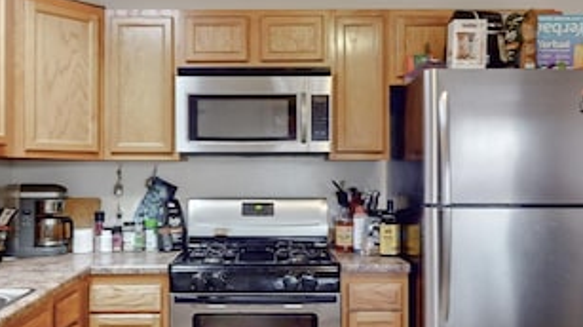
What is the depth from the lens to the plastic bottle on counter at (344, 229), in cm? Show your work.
Edge pixels: (343, 207), (343, 252)
Real size across the view ≈ 24.5 cm
Size in pixels = 252 − 207 = 45 px
Focal length ≈ 530 px
Distance from the camera = focal length × real size ÷ size in pixels = 530 × 24.5 ÷ 45 = 288.6 cm
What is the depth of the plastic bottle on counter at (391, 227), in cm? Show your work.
Edge pixels: (389, 199), (391, 256)
Real size across the view ≈ 28.7 cm
Size in pixels = √((391 − 389)² + (256 − 199)²) = 57 px
Distance from the camera = focal length × real size ÷ size in pixels = 530 × 28.7 ÷ 57 = 266.9 cm
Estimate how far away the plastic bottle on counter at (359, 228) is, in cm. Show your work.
Edge pixels: (360, 203), (360, 253)
Real size across the view ≈ 26.6 cm
Size in pixels = 253 − 203 = 50 px
Distance from the camera = focal length × real size ÷ size in pixels = 530 × 26.6 ÷ 50 = 282.0 cm
